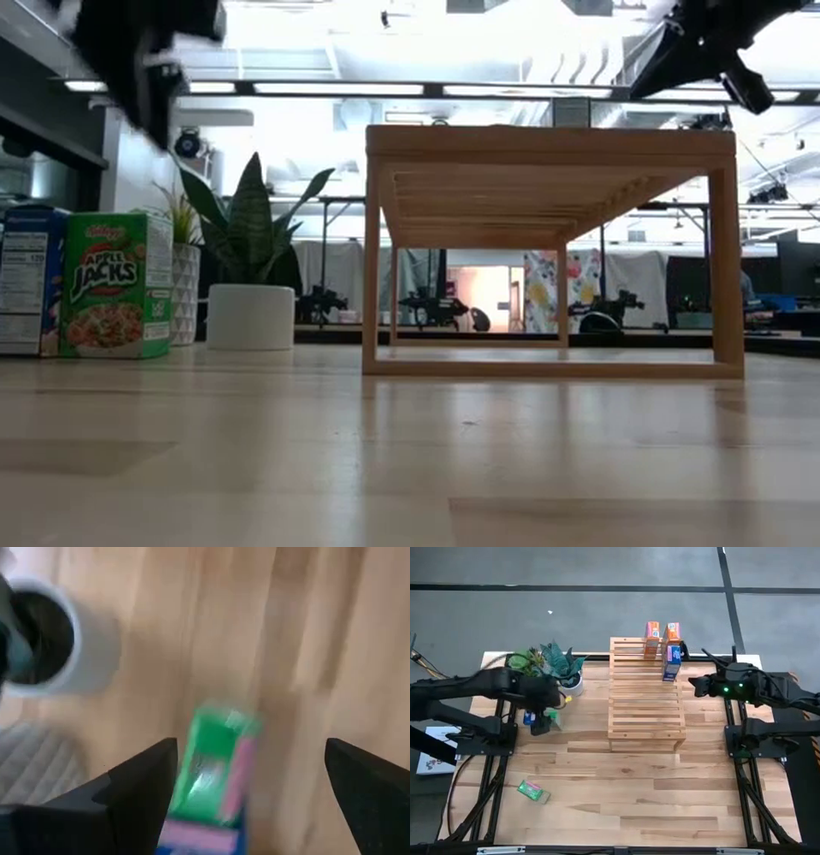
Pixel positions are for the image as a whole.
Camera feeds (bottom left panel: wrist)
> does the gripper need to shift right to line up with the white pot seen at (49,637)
no
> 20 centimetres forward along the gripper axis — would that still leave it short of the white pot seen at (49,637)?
no
